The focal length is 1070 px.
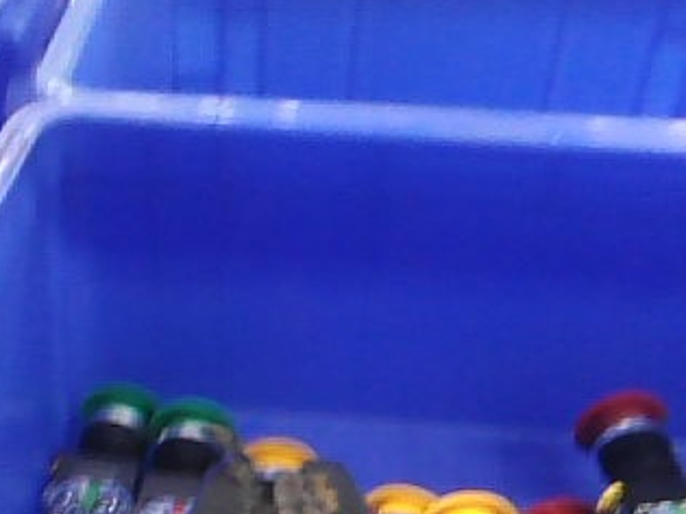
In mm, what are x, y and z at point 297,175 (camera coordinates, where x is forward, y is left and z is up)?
(428, 18, 33)

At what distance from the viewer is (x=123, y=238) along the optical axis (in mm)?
443

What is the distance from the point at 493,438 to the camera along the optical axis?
0.505m

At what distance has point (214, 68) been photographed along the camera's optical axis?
0.734m

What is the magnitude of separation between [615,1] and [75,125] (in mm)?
430

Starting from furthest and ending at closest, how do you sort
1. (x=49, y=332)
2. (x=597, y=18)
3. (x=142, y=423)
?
(x=597, y=18), (x=142, y=423), (x=49, y=332)

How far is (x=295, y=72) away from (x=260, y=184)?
12.86 inches

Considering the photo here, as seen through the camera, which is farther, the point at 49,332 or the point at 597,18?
the point at 597,18

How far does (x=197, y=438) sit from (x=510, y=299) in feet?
0.481

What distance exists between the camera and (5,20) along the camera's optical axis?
1.731ft

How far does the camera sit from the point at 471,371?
0.486m

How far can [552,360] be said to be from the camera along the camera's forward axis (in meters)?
0.482

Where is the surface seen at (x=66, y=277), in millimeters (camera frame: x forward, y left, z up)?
(439, 115, -9)

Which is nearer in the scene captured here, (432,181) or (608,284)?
(432,181)

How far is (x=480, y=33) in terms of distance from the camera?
73.0 centimetres

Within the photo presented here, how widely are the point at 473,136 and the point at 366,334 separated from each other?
105 mm

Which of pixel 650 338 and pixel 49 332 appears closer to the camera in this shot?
pixel 49 332

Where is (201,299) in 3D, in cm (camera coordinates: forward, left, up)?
(46.2, 6.2, -1.9)

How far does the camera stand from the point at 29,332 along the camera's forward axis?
0.399m

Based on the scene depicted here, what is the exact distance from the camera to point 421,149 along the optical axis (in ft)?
1.383

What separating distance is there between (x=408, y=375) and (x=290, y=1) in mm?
322

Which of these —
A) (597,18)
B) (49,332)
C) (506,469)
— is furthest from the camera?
(597,18)
